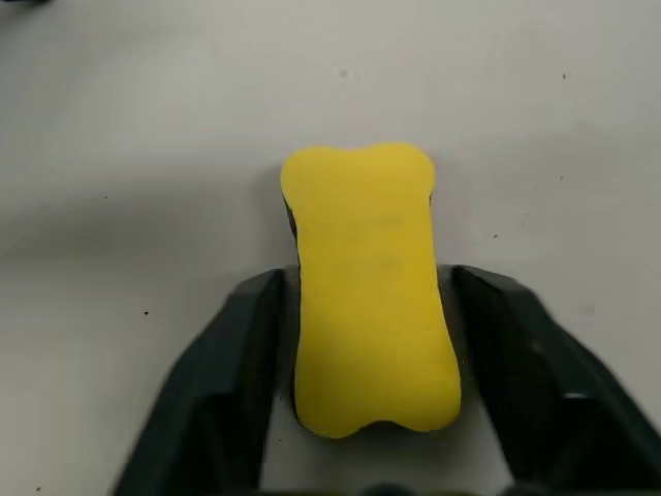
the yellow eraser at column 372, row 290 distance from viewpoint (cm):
8.8
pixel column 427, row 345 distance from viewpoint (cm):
8.3
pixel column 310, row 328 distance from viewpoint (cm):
8.6
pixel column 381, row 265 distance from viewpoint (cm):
9.1
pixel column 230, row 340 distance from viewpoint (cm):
6.9
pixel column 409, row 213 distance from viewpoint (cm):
9.8
